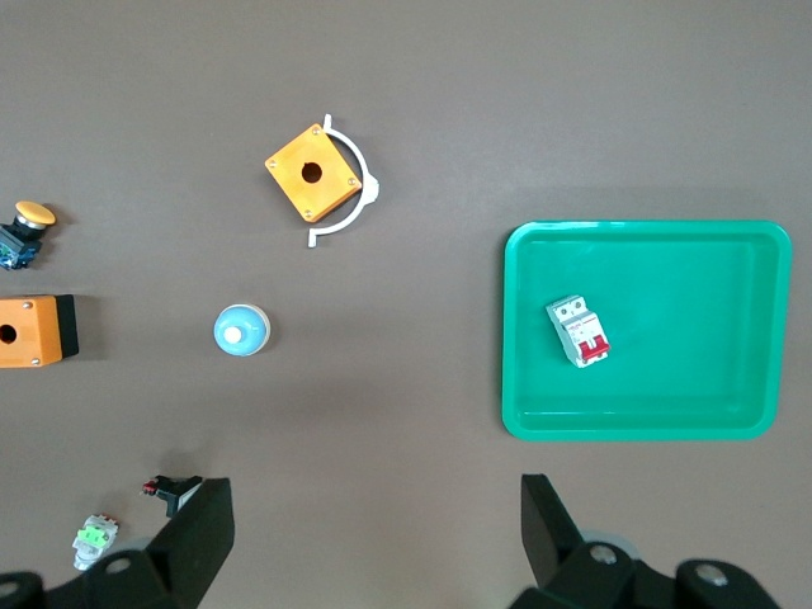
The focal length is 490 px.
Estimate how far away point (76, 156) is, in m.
0.58
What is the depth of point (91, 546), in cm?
61.3
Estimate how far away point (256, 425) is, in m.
0.62
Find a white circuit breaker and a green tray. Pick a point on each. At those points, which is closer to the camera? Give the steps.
White circuit breaker: pixel (579, 329), depth ≈ 53.4 cm
Green tray: pixel (687, 297), depth ≈ 59.3 cm
Depths: 53.4 < 59.3
Closer to the camera: white circuit breaker
